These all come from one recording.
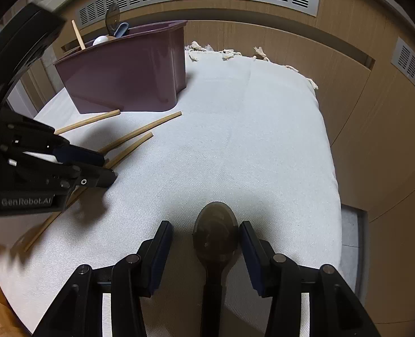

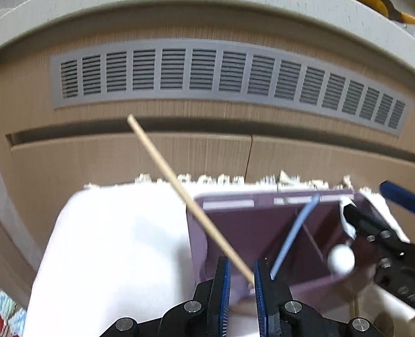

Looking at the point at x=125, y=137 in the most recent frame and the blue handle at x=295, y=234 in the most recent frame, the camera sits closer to the blue handle at x=295, y=234 in the most recent frame.
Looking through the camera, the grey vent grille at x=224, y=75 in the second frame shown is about 26.9 cm away.
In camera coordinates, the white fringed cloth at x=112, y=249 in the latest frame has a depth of 24.5 cm.
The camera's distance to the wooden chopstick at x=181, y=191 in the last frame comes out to 16.1 cm.
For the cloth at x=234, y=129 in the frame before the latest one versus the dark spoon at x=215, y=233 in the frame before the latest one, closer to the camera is the dark spoon.
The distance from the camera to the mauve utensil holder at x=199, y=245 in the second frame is 13.8 cm.
